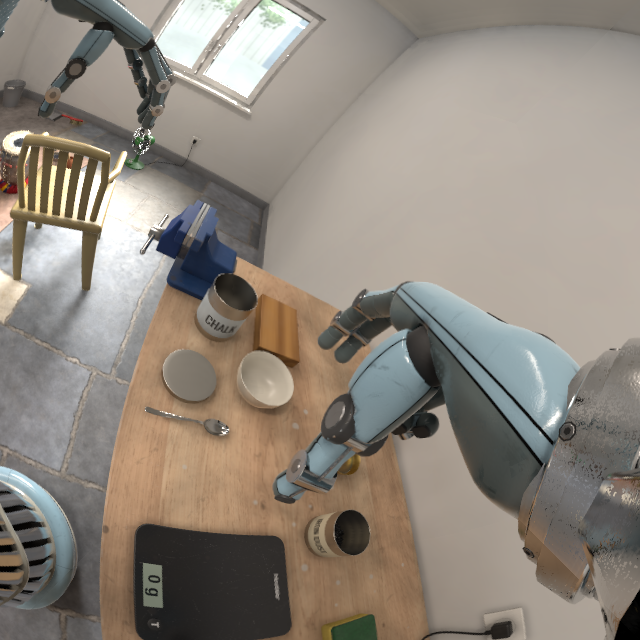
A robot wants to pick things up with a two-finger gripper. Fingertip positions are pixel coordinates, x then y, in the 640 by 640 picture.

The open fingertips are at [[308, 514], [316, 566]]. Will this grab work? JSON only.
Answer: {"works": false, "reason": "slips"}

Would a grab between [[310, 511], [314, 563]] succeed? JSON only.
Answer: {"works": false, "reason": "slips"}

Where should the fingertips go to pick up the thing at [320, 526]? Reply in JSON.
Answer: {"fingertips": [[323, 510], [330, 561]]}

